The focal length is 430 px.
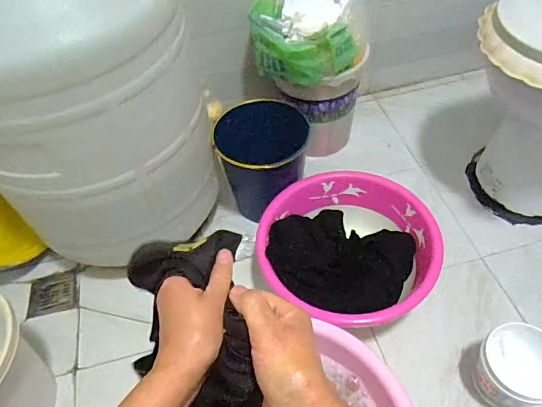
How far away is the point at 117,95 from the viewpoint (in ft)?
2.083

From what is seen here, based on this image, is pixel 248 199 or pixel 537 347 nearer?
pixel 537 347

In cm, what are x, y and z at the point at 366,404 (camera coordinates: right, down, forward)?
(15.9, 33.4, 69.5)

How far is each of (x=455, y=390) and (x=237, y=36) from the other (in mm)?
922

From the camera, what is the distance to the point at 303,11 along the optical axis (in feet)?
3.145

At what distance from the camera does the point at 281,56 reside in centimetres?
90.0

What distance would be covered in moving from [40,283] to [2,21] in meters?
0.654

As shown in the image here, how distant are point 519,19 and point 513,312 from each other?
1.898 feet

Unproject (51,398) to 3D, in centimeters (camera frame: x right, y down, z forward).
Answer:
(-41.3, 36.8, 79.6)

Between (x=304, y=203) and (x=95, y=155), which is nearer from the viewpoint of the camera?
(x=95, y=155)

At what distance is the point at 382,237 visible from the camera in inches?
35.87

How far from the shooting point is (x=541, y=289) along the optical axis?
2.923 feet

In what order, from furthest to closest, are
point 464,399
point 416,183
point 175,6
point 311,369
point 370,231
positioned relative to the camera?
point 416,183
point 370,231
point 464,399
point 175,6
point 311,369

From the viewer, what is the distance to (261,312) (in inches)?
12.27

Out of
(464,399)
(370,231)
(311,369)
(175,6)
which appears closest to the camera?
(311,369)

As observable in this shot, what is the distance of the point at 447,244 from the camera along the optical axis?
977 millimetres

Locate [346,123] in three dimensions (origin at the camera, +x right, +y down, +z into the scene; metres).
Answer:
(0.202, -0.212, 1.144)

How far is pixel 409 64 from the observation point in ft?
4.054

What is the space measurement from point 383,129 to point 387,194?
0.360 metres

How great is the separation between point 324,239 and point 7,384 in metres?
0.627

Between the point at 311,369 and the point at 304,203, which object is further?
the point at 304,203

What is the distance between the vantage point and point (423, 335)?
0.845 meters

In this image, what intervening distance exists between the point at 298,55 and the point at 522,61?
40.3 cm
